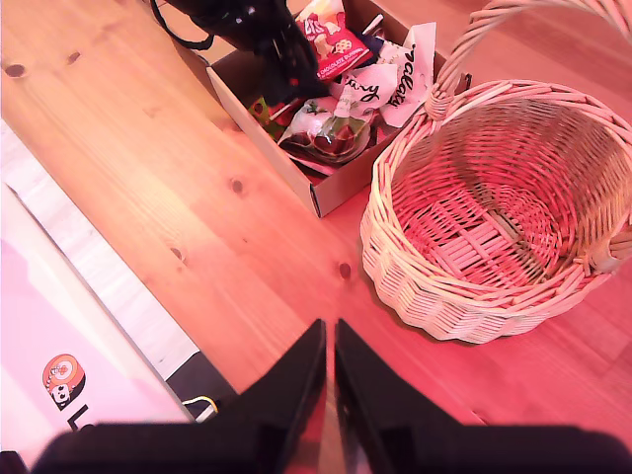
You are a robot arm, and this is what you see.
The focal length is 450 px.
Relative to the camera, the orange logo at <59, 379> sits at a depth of 41 centimetres.
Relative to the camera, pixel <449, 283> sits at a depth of 30 centimetres.
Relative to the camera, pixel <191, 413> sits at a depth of 40 centimetres.
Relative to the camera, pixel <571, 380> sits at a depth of 38 centimetres.
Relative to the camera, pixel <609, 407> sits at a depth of 36 centimetres.
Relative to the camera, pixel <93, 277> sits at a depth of 47 centimetres.
